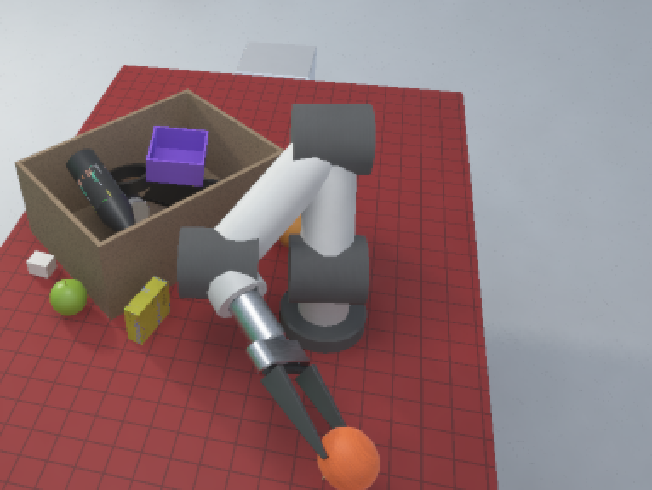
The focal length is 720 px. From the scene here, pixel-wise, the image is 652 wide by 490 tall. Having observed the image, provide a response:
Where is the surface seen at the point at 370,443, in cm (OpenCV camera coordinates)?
(4.9, 24.5, 95.4)

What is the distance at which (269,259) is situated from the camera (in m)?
1.346

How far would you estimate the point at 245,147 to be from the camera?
1385mm

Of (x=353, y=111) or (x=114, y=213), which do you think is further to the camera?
(x=114, y=213)

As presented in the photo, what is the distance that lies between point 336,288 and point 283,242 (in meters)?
0.249

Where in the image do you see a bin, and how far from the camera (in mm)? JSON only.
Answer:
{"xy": [177, 150], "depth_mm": 1358}

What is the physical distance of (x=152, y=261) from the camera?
3.938ft

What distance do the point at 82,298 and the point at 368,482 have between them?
0.553 metres

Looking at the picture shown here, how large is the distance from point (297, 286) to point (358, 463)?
287mm

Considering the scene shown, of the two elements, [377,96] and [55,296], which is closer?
[55,296]

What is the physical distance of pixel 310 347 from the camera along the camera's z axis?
1.187 meters

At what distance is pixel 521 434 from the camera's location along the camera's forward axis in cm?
190.8

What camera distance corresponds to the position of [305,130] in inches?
41.30

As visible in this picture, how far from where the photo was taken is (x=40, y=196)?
3.955 ft

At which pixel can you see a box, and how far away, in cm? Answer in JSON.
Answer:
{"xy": [147, 310], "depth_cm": 114.6}

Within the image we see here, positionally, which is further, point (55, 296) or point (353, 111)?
point (55, 296)

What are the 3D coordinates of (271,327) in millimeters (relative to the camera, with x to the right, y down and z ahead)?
(-78, 114, 1015)

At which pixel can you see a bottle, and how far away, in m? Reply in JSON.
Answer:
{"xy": [101, 191], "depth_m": 1.218}

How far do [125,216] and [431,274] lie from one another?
55.4cm

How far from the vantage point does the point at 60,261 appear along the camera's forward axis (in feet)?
4.200
